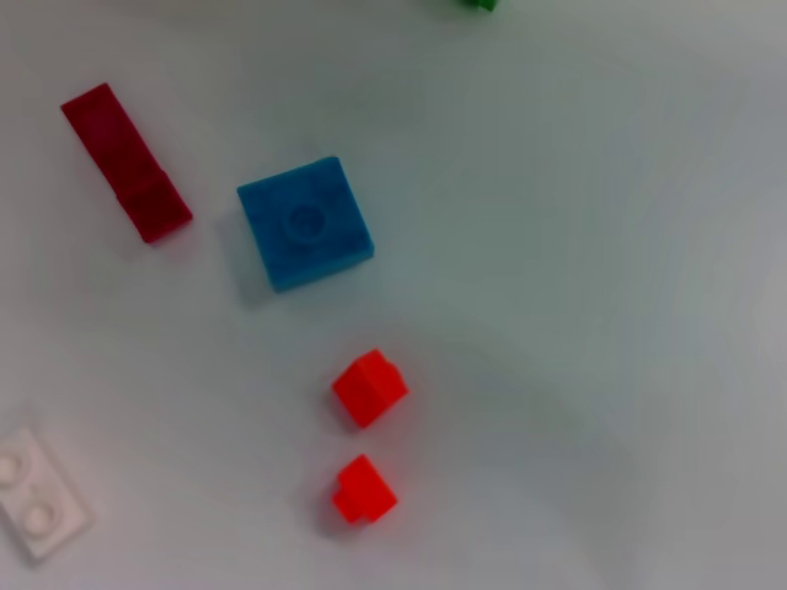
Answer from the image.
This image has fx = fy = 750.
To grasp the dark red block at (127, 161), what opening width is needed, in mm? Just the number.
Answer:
15
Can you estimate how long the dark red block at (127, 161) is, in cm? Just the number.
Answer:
5.1
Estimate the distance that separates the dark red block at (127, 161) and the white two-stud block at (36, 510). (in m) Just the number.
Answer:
0.102
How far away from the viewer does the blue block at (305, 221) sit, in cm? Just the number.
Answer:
22.2
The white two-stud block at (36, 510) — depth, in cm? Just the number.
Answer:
19.7
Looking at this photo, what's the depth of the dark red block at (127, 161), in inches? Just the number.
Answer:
8.9
